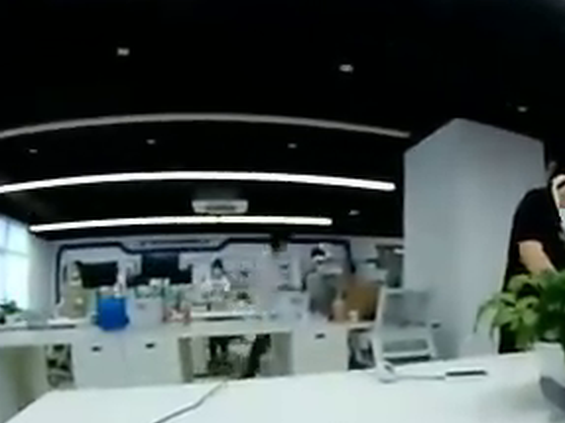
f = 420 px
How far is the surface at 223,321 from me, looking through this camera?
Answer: Looks like 9.2 feet.
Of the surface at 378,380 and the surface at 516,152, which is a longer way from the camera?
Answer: The surface at 516,152 is the more distant one.
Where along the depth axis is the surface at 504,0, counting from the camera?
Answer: Its depth is about 6.3 feet.
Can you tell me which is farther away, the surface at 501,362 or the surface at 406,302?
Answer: Farther: the surface at 406,302
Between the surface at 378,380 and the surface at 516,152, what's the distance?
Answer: They're about 9.8 feet apart.
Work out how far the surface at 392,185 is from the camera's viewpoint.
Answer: I'd estimate 15.4 feet.
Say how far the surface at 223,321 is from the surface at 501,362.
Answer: Somewhere around 6.8 feet.
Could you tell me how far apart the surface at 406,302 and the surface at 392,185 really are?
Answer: About 7.2 feet apart.
